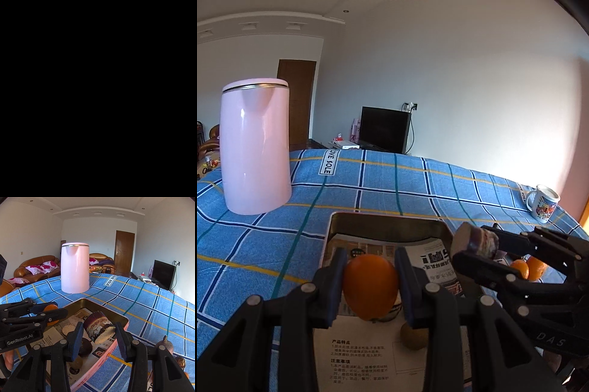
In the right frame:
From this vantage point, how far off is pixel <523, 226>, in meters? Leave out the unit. 0.381
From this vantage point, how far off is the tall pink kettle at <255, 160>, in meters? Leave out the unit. 0.214
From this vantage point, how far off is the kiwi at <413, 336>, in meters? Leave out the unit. 0.116
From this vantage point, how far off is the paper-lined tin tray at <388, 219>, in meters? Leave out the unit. 0.230
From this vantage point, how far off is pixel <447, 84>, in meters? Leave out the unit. 1.354
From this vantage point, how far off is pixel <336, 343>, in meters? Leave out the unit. 0.111
